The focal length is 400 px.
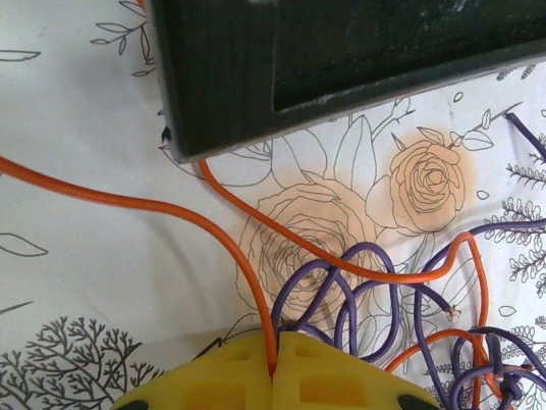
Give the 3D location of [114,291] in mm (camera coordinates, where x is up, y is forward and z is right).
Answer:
(-19, 84, -34)

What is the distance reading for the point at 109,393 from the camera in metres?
0.083

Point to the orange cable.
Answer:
(118, 199)

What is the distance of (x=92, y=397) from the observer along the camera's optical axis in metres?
0.082

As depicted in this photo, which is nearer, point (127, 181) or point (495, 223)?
point (127, 181)

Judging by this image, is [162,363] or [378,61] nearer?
[378,61]

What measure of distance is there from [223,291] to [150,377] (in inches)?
0.97

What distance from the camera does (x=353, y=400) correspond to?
7.2 centimetres

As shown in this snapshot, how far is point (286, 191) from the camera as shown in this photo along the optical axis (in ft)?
0.321

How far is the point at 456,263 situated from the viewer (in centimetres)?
11.6

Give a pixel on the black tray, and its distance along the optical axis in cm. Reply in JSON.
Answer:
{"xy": [363, 45], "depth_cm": 6.3}

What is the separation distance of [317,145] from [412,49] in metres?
0.036

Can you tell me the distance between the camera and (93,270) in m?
0.083

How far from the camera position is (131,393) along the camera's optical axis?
0.066m

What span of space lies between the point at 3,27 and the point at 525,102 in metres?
0.142

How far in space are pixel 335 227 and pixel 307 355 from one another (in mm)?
34

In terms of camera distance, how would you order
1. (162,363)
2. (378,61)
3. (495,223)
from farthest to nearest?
(495,223)
(162,363)
(378,61)

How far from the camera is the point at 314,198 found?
10.0 cm

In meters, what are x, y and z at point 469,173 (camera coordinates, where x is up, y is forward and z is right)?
(0.009, 0.118, 0.058)
